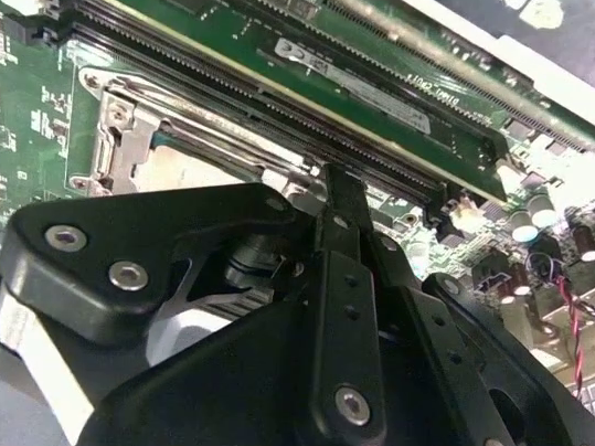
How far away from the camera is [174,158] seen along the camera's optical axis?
0.161 meters

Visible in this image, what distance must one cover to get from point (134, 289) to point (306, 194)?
0.274 ft

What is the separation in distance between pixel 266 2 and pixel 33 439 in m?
0.195

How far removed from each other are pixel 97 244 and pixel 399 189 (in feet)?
0.359

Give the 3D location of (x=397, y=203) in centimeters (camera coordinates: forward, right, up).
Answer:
(16.7, 3.9, 0.8)

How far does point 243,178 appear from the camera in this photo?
164 millimetres

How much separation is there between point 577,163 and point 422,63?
0.212 ft

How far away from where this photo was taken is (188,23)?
103 mm

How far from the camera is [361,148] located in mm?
147

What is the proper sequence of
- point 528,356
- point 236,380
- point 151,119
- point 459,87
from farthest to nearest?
point 151,119, point 459,87, point 528,356, point 236,380

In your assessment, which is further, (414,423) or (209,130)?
(209,130)

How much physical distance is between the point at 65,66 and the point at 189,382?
0.131 meters

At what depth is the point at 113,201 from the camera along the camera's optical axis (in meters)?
0.086

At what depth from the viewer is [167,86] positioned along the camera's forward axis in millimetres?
145

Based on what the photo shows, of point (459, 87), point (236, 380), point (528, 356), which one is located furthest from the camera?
point (459, 87)

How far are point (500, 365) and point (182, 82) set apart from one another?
12.3 cm

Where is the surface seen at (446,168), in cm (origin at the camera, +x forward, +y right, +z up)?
(11.5, 3.9, 1.5)

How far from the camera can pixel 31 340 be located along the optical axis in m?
0.073

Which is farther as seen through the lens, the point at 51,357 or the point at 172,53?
the point at 172,53

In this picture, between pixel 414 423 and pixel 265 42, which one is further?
pixel 265 42

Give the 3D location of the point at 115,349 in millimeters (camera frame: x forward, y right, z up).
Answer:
(73, -30, -21)

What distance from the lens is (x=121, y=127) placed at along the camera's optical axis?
0.157 metres

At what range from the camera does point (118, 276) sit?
0.073 meters
